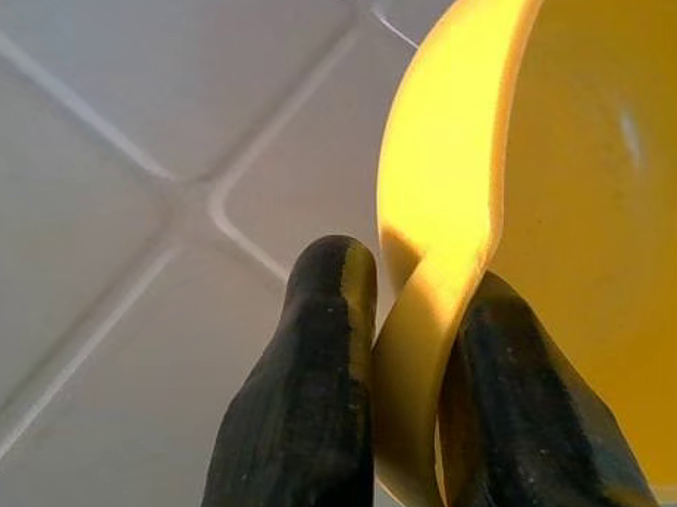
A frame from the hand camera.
| estimated depth of the point at (282, 146) | 164 mm |
| distance from camera to the point at (243, 121) | 165 mm |
| sensor-to-point at (429, 328) distance | 73 mm |
| the point at (467, 149) z-depth | 75 mm |
| the point at (216, 93) range from camera | 167 mm |
| lens-to-point at (431, 293) distance | 75 mm |
| viewer distance to the point at (469, 165) | 74 mm |
| measured distance the point at (431, 293) to the point at (243, 121) | 106 mm |
